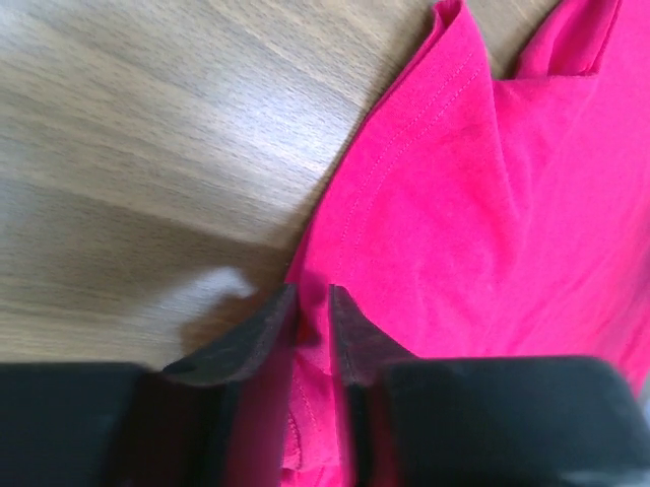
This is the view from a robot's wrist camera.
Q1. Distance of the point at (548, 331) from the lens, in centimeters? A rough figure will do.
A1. 33cm.

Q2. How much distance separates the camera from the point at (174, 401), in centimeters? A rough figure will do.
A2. 4cm.

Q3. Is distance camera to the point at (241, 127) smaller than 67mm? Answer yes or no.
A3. No.

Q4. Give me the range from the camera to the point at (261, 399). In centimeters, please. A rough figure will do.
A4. 7cm.

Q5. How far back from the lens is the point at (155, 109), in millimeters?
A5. 123mm.

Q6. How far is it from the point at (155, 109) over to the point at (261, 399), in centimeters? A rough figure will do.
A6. 10cm.

